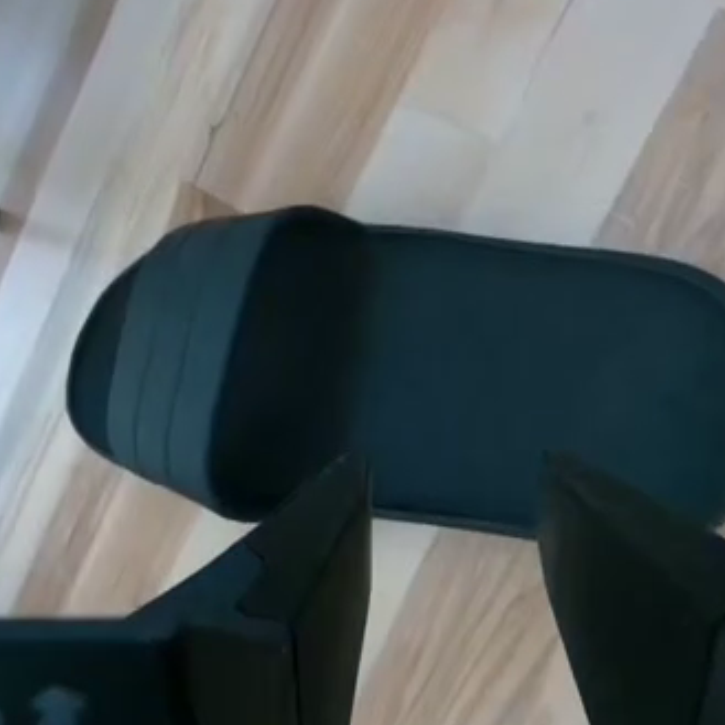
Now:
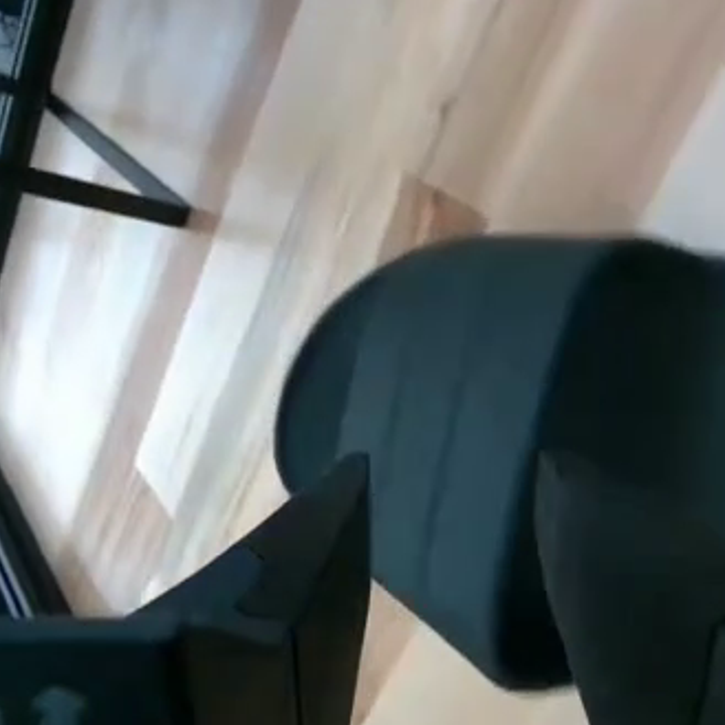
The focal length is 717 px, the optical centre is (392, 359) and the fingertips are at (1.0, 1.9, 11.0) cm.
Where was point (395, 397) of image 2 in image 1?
[149, 344]
